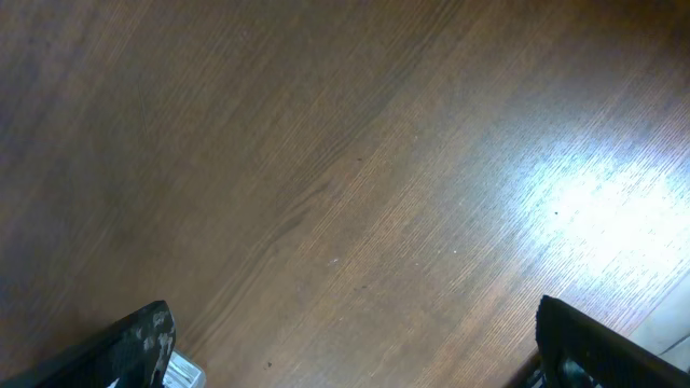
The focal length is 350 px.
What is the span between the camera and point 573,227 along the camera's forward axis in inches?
15.26

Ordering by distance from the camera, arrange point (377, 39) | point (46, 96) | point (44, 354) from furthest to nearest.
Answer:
point (44, 354), point (46, 96), point (377, 39)

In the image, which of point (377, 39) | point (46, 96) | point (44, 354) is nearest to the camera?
point (377, 39)

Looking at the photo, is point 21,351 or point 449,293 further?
point 21,351

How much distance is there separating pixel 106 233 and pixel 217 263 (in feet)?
0.461

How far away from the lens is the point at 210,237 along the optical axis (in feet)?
1.348

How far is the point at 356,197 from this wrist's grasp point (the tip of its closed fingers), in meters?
0.305

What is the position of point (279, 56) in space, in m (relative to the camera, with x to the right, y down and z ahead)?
(-0.069, -0.151, 0.386)

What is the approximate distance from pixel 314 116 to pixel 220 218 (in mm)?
160

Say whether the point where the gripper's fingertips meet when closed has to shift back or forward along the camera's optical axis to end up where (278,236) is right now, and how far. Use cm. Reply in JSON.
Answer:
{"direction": "forward", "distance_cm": 31.2}

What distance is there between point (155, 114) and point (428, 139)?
0.312 metres

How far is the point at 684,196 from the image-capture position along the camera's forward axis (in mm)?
377

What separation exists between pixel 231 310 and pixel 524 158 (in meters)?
0.380

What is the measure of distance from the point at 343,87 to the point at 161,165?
0.751 ft

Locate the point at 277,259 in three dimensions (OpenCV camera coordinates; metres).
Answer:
(-0.075, 0.078, 0.409)

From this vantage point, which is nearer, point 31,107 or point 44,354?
point 31,107

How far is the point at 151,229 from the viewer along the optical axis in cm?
41.4

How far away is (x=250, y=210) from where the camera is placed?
0.405 meters

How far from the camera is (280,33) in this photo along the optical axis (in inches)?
15.10

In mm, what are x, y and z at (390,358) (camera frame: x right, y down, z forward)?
(58, 197, 415)

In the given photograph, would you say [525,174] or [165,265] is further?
[165,265]

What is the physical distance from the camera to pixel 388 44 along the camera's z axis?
37.9 centimetres

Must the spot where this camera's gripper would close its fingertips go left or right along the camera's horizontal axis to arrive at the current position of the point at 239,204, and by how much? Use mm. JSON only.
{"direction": "left", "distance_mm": 118}

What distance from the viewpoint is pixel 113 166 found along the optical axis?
0.409m

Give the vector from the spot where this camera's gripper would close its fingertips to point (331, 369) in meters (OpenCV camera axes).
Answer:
(-0.012, 0.178, 0.325)

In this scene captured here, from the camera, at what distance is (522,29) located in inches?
14.55

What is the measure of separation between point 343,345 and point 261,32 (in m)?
0.371
